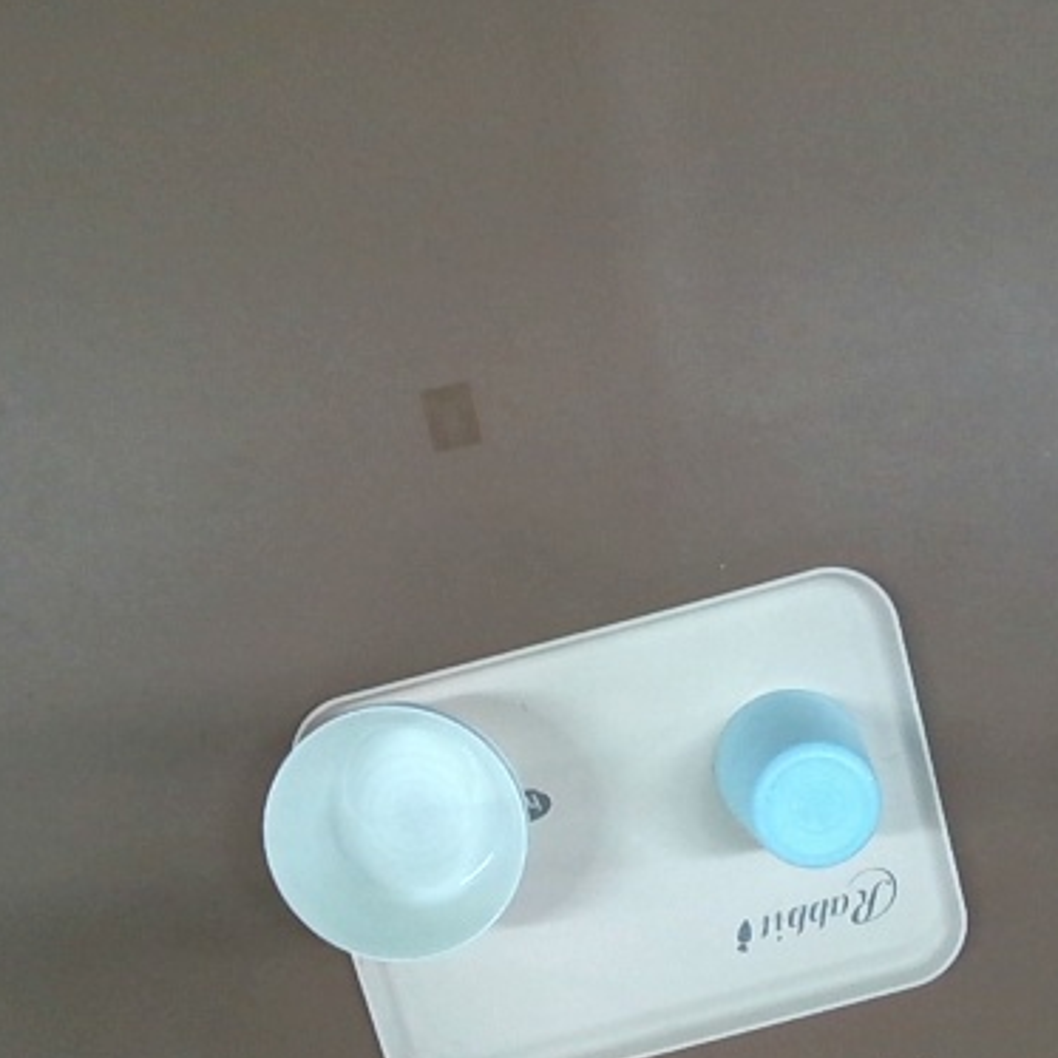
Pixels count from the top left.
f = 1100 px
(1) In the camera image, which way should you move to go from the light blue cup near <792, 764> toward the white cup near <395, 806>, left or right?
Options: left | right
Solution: left
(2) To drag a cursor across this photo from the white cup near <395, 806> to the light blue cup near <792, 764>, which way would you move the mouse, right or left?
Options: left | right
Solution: right
